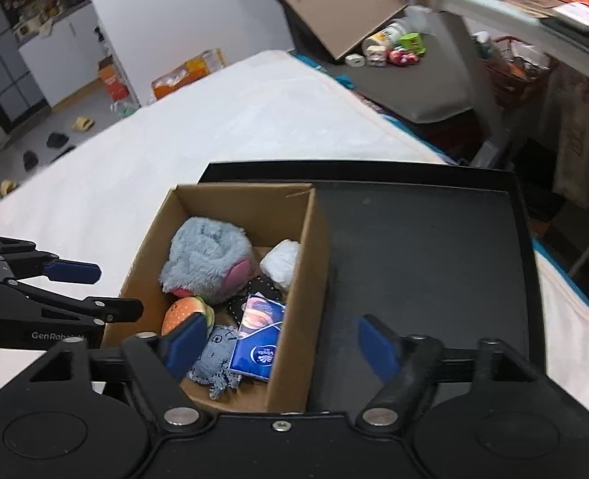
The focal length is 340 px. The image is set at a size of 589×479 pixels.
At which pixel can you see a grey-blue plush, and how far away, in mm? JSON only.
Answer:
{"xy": [205, 256], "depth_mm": 308}

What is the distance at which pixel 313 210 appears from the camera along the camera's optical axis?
0.954 ft

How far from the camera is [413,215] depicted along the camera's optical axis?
0.382 m

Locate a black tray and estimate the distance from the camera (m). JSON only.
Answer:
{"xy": [422, 256], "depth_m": 0.348}

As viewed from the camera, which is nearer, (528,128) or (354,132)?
(354,132)

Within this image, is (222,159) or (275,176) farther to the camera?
(222,159)

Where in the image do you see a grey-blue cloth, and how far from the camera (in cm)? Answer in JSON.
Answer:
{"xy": [216, 355], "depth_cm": 29.2}

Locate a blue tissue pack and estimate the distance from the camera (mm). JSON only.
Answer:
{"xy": [256, 338], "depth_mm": 280}

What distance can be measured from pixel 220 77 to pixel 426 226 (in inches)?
24.10

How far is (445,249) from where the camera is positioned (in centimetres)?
34.6

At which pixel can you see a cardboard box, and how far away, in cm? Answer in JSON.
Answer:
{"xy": [309, 283], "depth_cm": 27.9}

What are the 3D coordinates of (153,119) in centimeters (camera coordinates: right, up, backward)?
(-31.4, 27.0, -67.7)

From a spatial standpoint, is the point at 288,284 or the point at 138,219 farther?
the point at 138,219

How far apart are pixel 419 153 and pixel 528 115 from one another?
480mm

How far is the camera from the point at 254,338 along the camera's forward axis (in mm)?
280

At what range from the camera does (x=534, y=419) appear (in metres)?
0.048

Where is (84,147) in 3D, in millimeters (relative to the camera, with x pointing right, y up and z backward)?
(-511, 227, -689)

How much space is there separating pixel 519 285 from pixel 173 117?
69.1cm

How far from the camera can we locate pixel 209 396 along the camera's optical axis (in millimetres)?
283

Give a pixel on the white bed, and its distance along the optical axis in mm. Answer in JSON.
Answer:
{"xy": [192, 133], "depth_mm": 598}

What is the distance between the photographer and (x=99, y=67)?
1.765m

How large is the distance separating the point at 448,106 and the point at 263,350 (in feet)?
1.793

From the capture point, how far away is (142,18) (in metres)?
1.220
